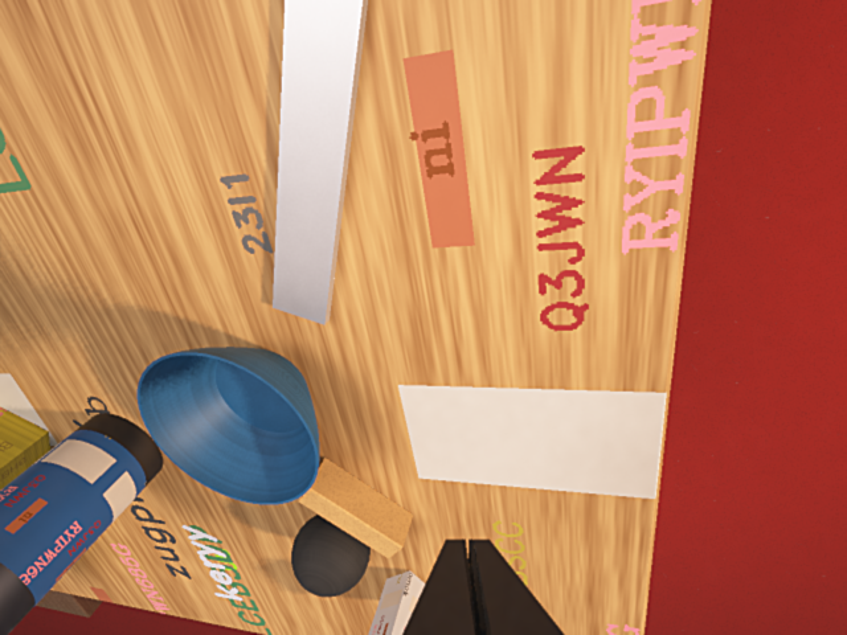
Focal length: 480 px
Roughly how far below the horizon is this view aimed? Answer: 57°
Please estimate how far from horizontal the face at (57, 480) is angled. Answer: 90°
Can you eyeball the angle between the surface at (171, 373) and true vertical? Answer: 29°
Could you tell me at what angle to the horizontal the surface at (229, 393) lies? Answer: 1°
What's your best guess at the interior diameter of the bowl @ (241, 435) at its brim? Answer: 0.084 m
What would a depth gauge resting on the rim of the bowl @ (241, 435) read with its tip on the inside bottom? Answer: 0.030 m
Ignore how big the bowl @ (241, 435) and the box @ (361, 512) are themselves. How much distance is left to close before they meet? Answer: 0.014 m
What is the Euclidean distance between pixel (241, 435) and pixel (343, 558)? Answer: 0.082 m
